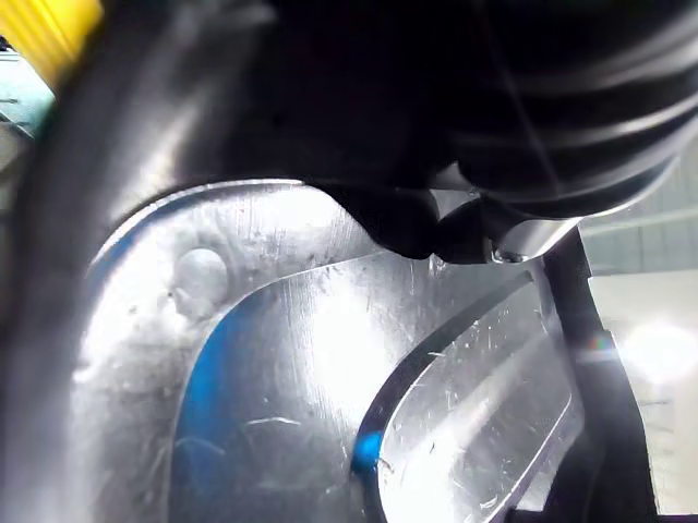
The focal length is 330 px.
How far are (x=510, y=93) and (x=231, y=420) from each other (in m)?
0.107

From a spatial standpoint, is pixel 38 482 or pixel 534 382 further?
pixel 534 382

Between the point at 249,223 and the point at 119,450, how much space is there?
2.27 inches

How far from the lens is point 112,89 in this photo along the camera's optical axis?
71mm

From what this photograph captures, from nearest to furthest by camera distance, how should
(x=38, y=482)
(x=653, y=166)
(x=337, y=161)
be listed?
(x=38, y=482) → (x=653, y=166) → (x=337, y=161)

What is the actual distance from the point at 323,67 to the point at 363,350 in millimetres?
84

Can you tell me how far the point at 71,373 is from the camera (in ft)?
0.208

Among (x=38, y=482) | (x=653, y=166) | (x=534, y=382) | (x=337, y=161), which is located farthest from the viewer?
(x=534, y=382)

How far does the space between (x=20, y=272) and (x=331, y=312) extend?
6.7 centimetres

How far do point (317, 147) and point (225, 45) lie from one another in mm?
34

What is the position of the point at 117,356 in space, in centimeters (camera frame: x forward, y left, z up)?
(7.0, 5.0, -1.7)

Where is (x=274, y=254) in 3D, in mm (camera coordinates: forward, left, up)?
(92, 23, 6)

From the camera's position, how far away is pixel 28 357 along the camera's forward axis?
5.9cm

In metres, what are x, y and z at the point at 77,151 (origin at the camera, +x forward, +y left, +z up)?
(0.069, 0.058, 0.026)

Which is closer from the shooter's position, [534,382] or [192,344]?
[192,344]

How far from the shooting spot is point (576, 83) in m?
0.070

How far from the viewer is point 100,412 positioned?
0.065 metres

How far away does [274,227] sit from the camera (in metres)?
0.092

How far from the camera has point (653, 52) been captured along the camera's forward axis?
61mm

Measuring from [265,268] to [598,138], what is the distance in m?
0.089

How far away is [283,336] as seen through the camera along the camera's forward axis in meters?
0.094

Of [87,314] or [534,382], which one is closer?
[87,314]

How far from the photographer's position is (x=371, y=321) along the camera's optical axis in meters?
0.099
